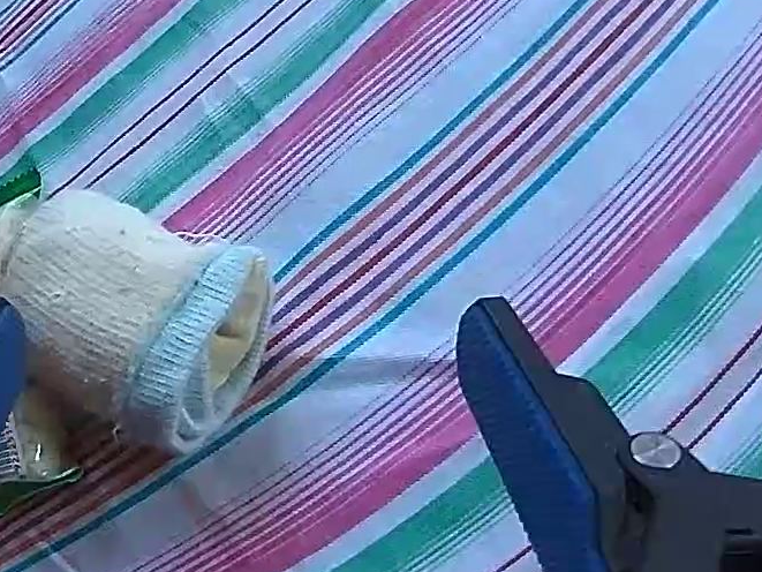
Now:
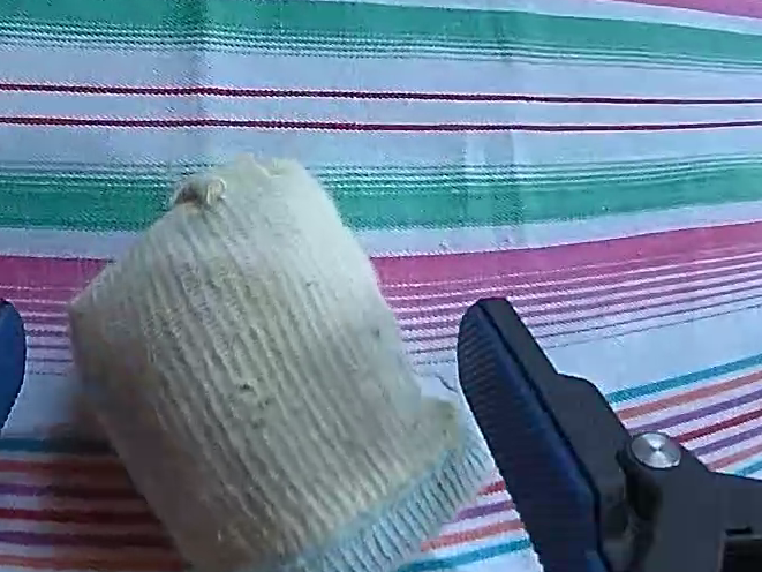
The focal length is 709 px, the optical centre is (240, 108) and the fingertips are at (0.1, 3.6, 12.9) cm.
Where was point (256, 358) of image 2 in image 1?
[55, 279]
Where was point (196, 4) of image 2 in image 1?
[28, 156]
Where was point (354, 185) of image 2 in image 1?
[148, 178]
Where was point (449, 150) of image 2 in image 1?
[194, 115]
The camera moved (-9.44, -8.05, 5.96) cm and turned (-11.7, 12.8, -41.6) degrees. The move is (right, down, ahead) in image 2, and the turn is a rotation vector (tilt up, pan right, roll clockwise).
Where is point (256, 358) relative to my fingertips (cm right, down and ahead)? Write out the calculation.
In image 1: (55, 279)
Lens distortion: small
Without the rotation = (55, 279) rotated by (11.7, -12.8, 41.6) degrees = (-136, -86)
Shift in y = -86 - 358 = -444 px
Pixels from centre = -86 - 108 = -194 px
Depth = (focal length × move down - pixels from centre × move ahead) / shift = (709 × (-8.05) - (-194) × 5.96) / (-444) = (-5707.45 - (-1156.24)) / (-444) = -4551.21 / (-444) = 10.3 cm
Right of the camera ≈ 0.2 cm
Down from the camera ≈ 3.8 cm
From the fingertips = (right, down, depth) - fingertips = (0.2, 3.8, 10.3) - (0.1, 3.6, 12.9) = (0.1, 0.2, -2.6) cm
Is that point where the fingertips would close? maybe
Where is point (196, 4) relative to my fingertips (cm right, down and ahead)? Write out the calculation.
In image 1: (28, 156)
Lens distortion: small
Without the rotation = (28, 156) rotated by (11.7, -12.8, 41.6) degrees = (-76, -214)
Shift in x = -76 - 196 = -272 px
Pixels from centre = -76 - 240 = -316 px
Depth = (focal length × move right - pixels from centre × move ahead) / shift = (709 × (-9.44) - (-316) × 5.96) / (-272) = (-6692.96 - (-1883.36)) / (-272) = -4809.6 / (-272) = 17.7 cm
Right of the camera = (x - centre x) × depth / focal length = (196 - 240) × 17.7 / 709 = -1.1 cm
Down from the camera = (y - centre y) × depth / focal length = (4 - 108) × 17.7 / 709 = -2.6 cm
From the fingertips = (right, down, depth) - fingertips = (-1.1, -2.6, 17.7) - (0.1, 3.6, 12.9) = (-1.2, -6.2, 4.8) cm
Is that point where the fingertips would close? no
